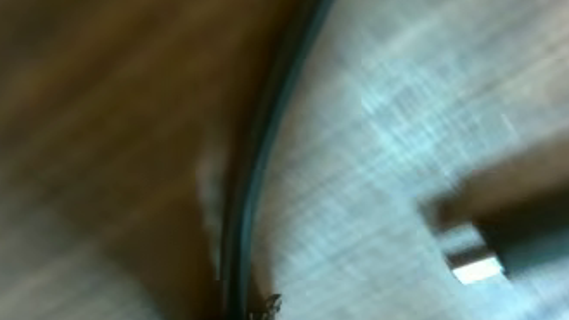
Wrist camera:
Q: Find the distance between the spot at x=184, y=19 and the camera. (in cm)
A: 6.4 cm
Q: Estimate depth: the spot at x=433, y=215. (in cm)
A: 8.7 cm
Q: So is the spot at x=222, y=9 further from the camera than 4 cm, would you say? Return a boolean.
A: true
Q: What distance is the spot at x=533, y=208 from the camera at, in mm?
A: 89 mm
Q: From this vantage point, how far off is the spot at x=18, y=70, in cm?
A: 6.5 cm
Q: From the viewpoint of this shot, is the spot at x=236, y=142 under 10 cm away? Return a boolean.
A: true
